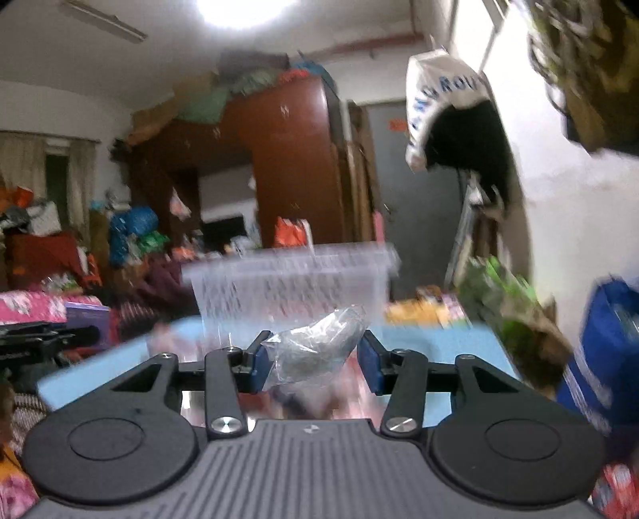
Find the distance between the point at x=183, y=289 and the camera. -> 105.0 cm
Tell me how much more distant the green-and-brown package at x=515, y=319 is than the light blue table at x=104, y=371. -> 40.7 cm
how far apart the light blue table at x=104, y=371 and the green-and-brown package at x=515, y=319 -> 99.3 cm
